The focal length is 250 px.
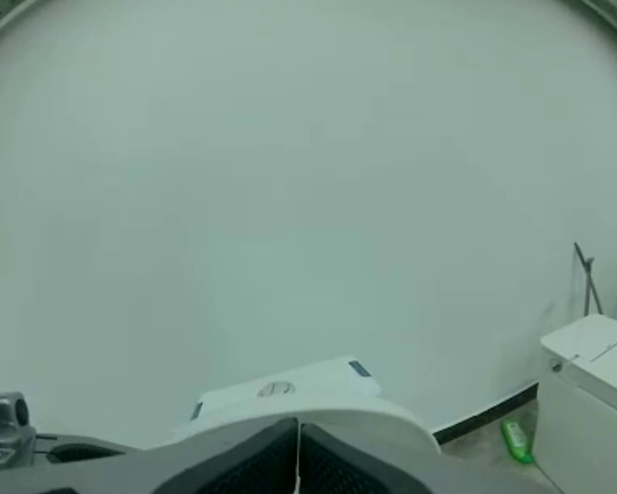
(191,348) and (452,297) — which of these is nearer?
(191,348)

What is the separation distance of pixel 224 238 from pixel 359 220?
0.39m

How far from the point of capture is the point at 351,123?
0.74 metres

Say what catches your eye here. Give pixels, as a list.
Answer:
- lid (319, 419)

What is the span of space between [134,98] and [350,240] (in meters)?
0.81

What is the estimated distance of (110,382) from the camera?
24.03 inches

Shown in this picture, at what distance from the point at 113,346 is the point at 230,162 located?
679mm

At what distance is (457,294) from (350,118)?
664 millimetres

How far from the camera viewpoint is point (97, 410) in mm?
594

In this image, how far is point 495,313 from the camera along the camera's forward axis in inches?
30.63

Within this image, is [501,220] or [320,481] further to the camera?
[501,220]

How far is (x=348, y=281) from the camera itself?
0.72 metres

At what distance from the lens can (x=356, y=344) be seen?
712mm

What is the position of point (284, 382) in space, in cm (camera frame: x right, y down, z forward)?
(-4.4, 24.3, 39.9)

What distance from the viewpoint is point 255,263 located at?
686 mm

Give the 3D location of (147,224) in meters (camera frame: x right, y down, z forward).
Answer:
(-0.462, -0.083, 0.654)

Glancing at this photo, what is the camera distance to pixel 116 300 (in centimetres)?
63.1

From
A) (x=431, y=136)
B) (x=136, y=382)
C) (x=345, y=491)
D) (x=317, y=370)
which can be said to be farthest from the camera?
(x=431, y=136)
